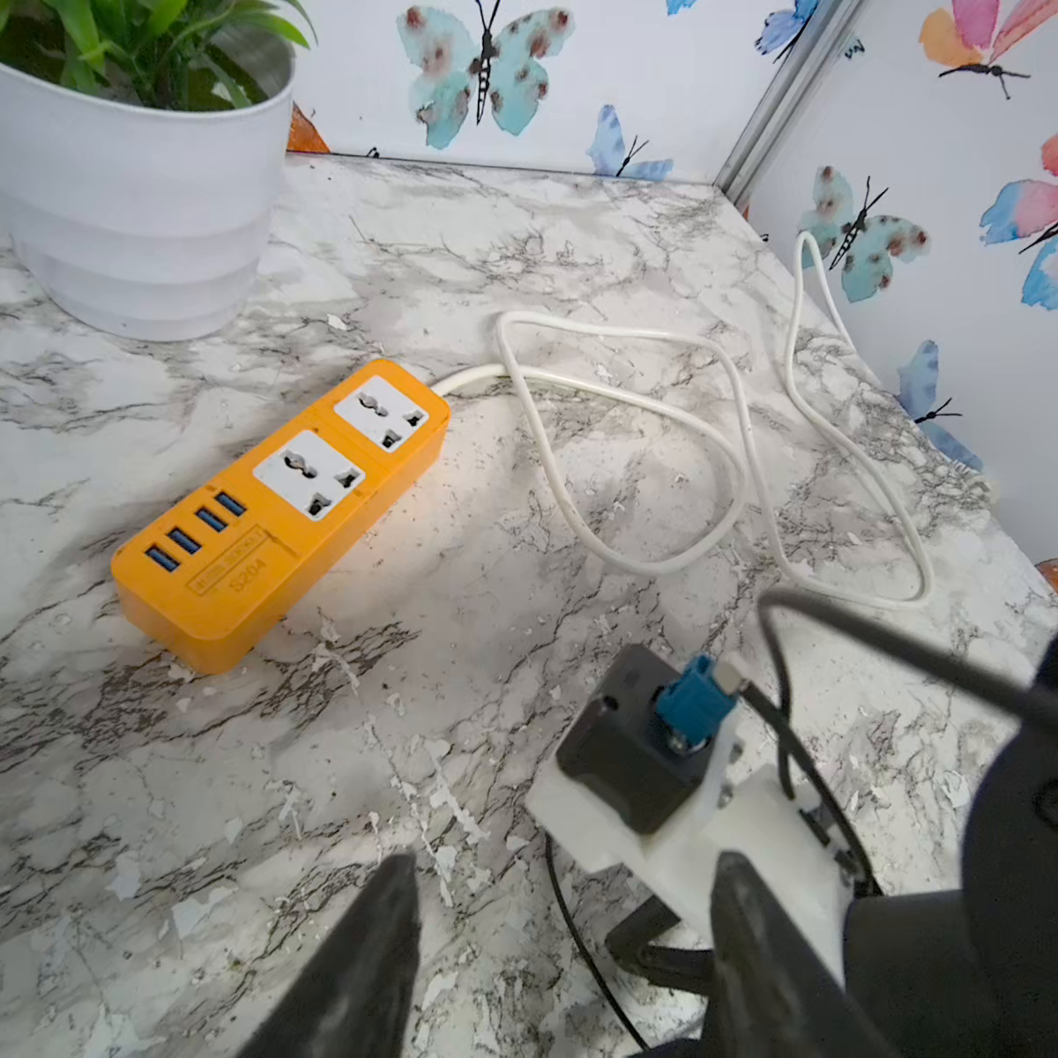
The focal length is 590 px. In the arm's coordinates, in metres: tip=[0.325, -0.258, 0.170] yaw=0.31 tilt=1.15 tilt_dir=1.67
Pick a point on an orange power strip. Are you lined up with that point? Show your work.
Orange power strip: at (227, 560)
Spot straight below the gripper: (378, 948)
Gap right in the image ≈ -0.081 m
Gap up in the image ≈ 0.111 m
Image right, in the arm's axes = (cos(yaw), sin(yaw)) = (cos(0.31), sin(0.31)) = (0.952, 0.305)
Image up, in the arm's axes = (-sin(yaw), cos(yaw)) = (-0.305, 0.952)
Move = gap right × image right + gap up × image up = -0.081 × (0.952, 0.305) + 0.111 × (-0.305, 0.952) = (-0.111, 0.081) m
Goal = tip + move = (0.325, -0.258) + (-0.111, 0.081) = (0.214, -0.177) m
Distance to move = √((-0.111)² + 0.081²) = 0.137 m
Lined up (within 0.02 m)? 0.137 ≥ 0.02, so no
